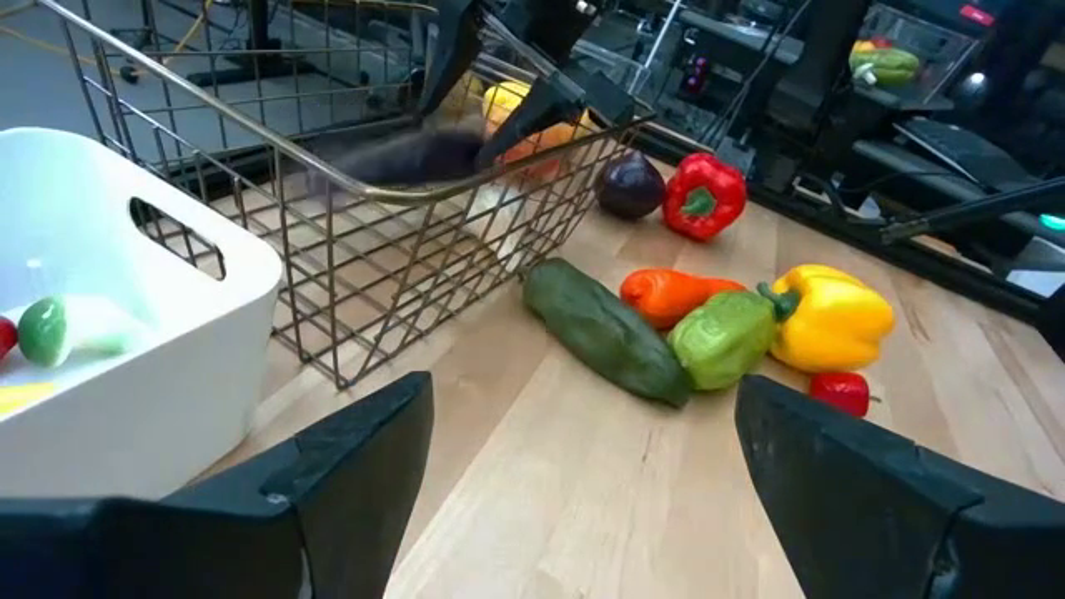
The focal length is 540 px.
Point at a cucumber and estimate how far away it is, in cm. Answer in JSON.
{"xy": [604, 333], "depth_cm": 32.7}
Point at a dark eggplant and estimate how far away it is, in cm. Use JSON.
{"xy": [629, 185], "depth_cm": 49.8}
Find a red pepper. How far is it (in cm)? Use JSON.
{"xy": [704, 202], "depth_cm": 50.7}
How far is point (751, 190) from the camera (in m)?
0.691
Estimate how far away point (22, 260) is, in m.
0.231
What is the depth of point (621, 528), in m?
0.245
